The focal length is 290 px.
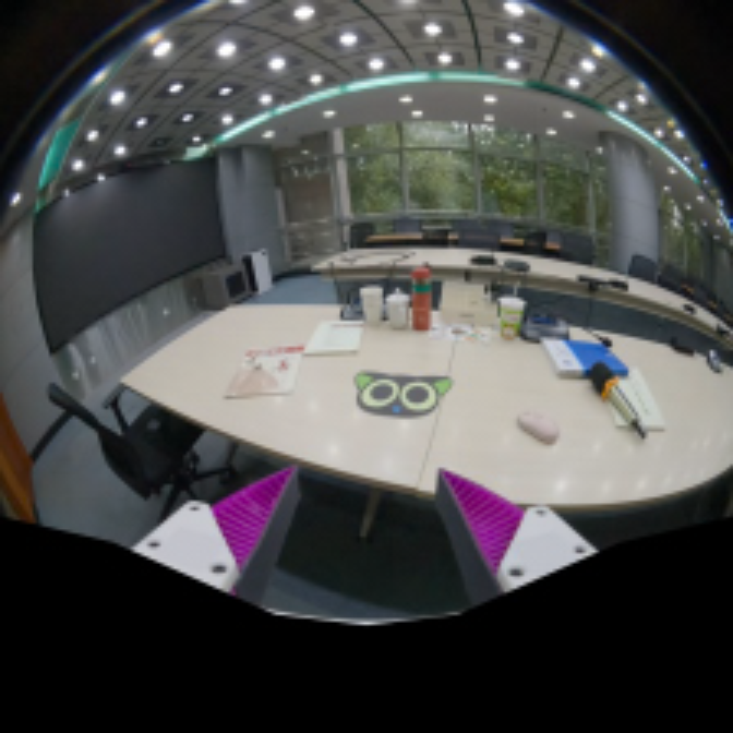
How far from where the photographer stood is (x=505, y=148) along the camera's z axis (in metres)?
3.589

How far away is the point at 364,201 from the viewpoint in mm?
4937

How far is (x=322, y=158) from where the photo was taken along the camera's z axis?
14.438ft

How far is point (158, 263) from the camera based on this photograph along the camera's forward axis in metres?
3.097

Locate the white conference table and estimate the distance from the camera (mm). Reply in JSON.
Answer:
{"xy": [328, 427], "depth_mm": 618}

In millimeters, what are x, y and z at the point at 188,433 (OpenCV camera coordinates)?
(-798, 304, 1071)

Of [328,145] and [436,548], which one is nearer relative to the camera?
[436,548]

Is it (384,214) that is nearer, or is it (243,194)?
(243,194)

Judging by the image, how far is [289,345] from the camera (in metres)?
1.001

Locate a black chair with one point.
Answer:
[99, 427]

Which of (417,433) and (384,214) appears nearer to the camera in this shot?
(417,433)

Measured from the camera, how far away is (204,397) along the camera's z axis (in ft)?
2.484

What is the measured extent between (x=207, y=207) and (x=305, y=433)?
480.2cm

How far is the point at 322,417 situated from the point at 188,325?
4.219 m

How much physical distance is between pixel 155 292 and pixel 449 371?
4275 mm

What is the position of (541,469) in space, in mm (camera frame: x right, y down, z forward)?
(332, 198, 444)

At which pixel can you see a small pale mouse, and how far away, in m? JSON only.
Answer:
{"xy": [535, 423], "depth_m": 0.519}

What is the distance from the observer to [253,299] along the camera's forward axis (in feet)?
14.029

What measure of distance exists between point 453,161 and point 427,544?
18.295 ft

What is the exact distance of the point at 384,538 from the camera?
1.070 metres
